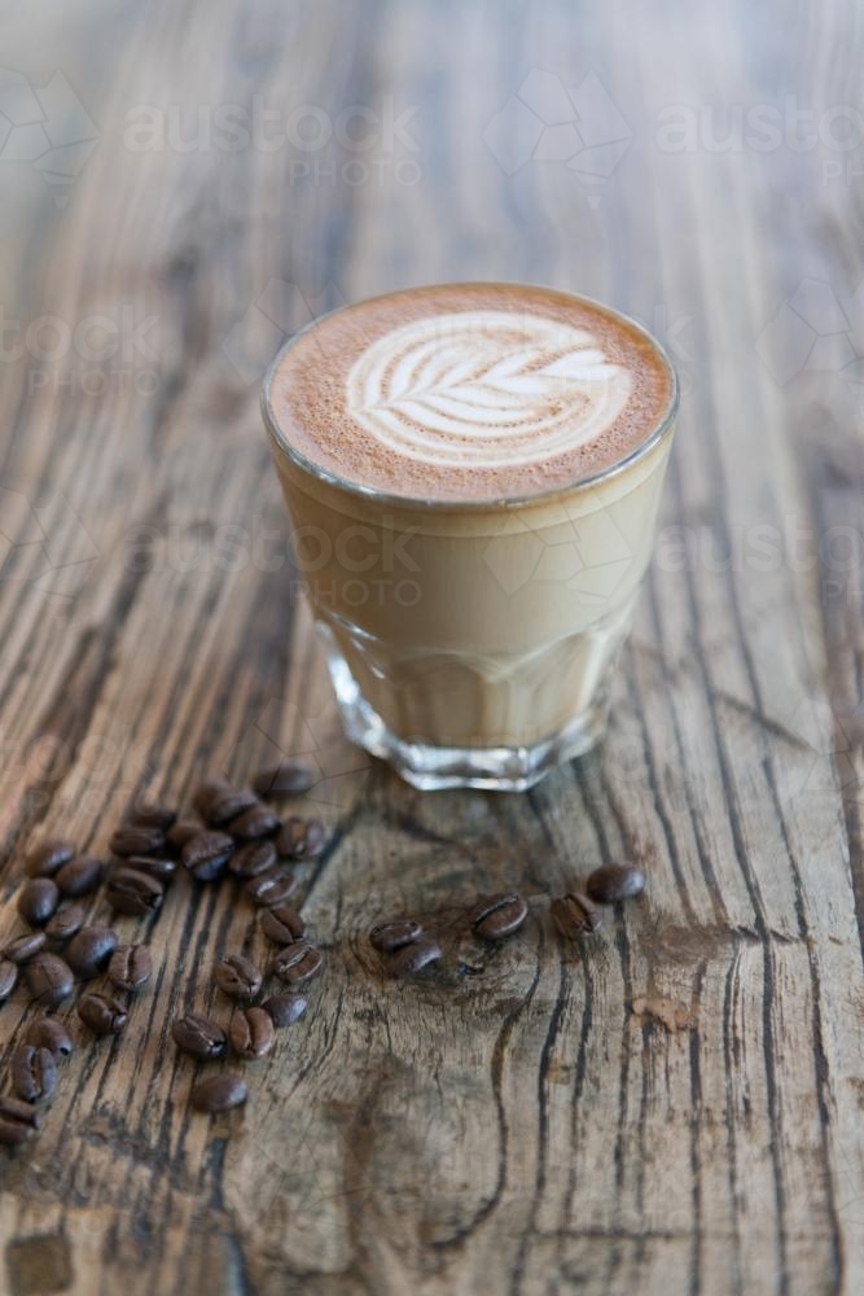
Q1. What width must the gripper clear to close on the glass of coffee at 473,517?
A: 2.5 cm
B: 7.7 cm
C: 4.4 cm
A1. B

Q2. I need the length of the glass rim.
A: 8.3 cm
B: 4.3 cm
A2. A

Q3. please estimate depth for the glass rim
A: 59.1 cm
B: 41.9 cm
C: 117.5 cm
D: 83.4 cm
A3. B

